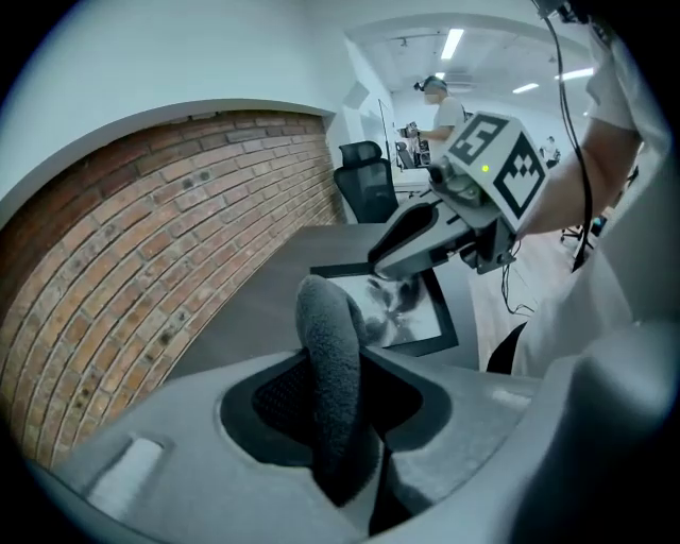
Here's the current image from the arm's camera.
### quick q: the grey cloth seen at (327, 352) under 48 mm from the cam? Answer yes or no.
no

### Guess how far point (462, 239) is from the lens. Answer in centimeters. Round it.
12 cm from the camera.

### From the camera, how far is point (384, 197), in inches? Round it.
Maybe 44 in.

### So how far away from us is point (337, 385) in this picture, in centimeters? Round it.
It's roughly 8 cm from the lens.

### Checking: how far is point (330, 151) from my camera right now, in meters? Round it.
The camera is 1.12 m from point (330, 151).

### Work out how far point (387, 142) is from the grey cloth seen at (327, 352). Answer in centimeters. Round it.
That's roughly 249 cm.

